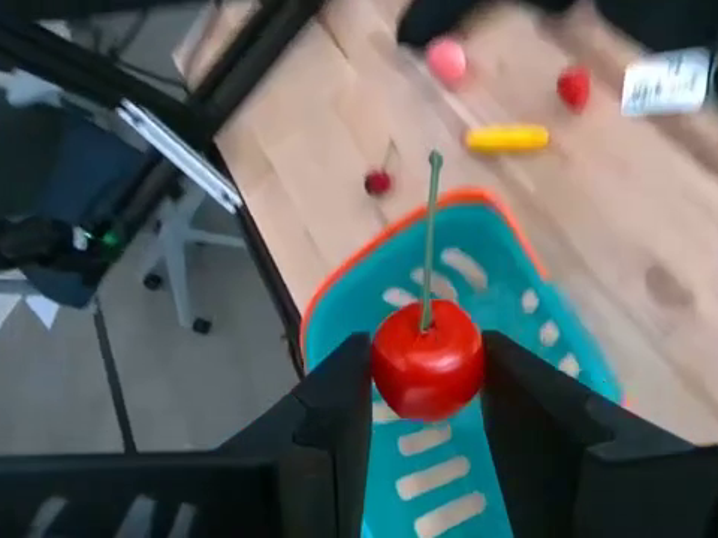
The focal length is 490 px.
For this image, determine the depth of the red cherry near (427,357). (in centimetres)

9.2 centimetres from the camera.

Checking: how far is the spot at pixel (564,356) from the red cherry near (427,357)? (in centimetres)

Straight line: 26.5 centimetres.

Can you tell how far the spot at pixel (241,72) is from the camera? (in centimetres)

Somewhere near 57.3 centimetres.

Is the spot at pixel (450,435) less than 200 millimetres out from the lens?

no

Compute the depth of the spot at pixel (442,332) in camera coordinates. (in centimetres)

Looks like 9.5 centimetres.

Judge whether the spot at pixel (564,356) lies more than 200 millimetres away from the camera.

yes

